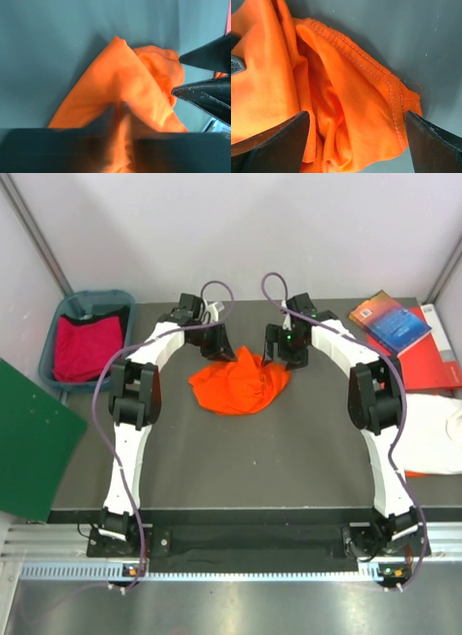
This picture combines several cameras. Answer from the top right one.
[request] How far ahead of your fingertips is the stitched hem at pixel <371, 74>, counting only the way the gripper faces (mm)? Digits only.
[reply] 23
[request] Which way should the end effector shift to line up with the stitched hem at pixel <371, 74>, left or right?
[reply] right
